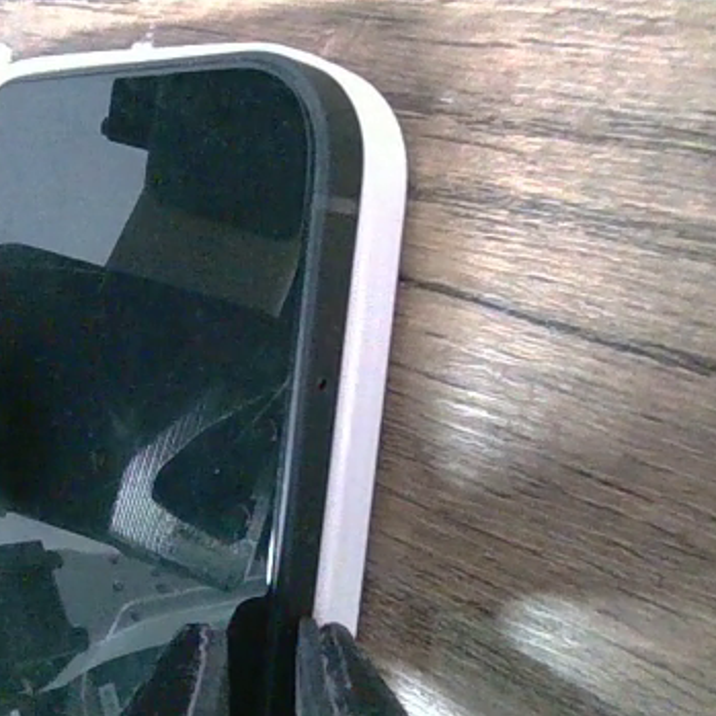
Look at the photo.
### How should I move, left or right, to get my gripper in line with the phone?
Left for the phone.

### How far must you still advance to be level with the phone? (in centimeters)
Approximately 2.2 cm.

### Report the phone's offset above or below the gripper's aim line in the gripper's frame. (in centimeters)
Estimate: 4.9 cm up.

